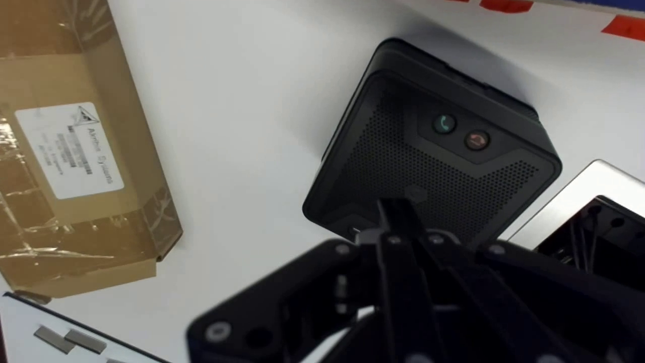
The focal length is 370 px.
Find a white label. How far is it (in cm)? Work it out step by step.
Location: (61, 127)
Edges: (53, 106), (87, 194)
Size in the image = sqrt((87 - 53)**2 + (194 - 106)**2) = 94 px
Physical size ~ 7.4 cm
Depth = focal length * physical size / size in the image = 370 * 7.4 / 94 = 29.1 cm
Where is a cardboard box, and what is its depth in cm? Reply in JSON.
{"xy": [90, 227], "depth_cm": 32.2}
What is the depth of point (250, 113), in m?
0.310
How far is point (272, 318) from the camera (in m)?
0.091
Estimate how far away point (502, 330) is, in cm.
7.8
